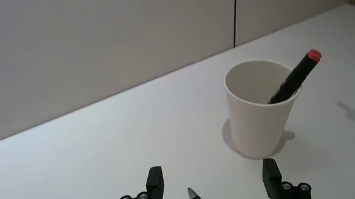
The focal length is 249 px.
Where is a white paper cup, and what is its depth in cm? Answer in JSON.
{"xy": [259, 110], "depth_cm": 29.6}
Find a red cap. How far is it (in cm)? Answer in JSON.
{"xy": [314, 55], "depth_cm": 26.6}
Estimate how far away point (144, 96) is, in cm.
48.2
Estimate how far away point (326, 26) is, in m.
0.659
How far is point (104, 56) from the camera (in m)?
0.441
